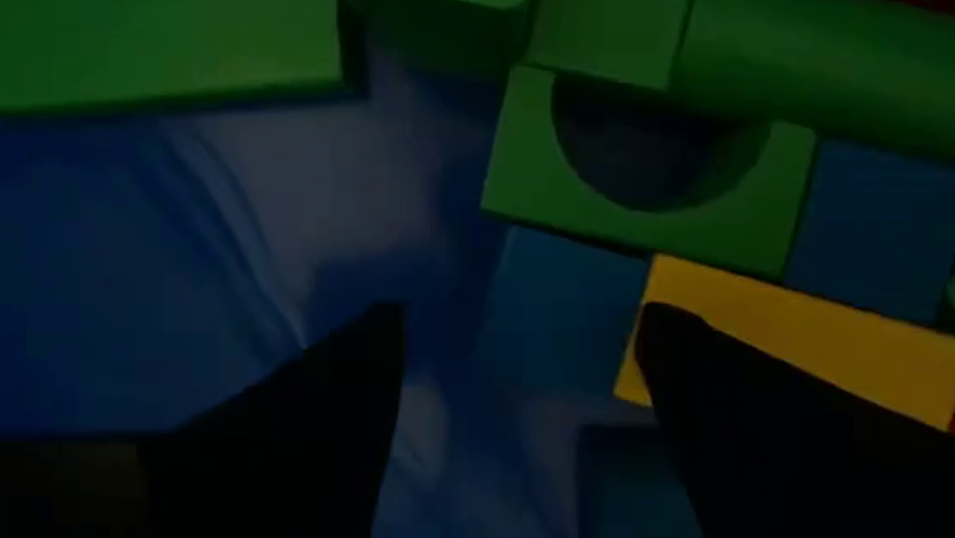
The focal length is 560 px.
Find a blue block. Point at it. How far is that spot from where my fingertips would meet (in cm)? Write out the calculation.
Where the fingertips would meet: at (528, 324), depth ≈ 10.9 cm
Blue block: at (886, 209), depth ≈ 10.5 cm
Forward = object depth - fingertip depth = 10.5 - 10.9 = -0.4 cm
Right of the fingertips ≈ 6.8 cm
Down from the fingertips ≈ -2.2 cm
Distance = √(forward² + right² + down²) = √((-0.4)² + 6.8² + (-2.2)²) = 7.2 cm
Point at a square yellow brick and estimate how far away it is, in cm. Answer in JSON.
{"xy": [883, 357], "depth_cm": 10.2}
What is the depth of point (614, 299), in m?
0.111
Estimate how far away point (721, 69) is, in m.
0.102
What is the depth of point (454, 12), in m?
0.088
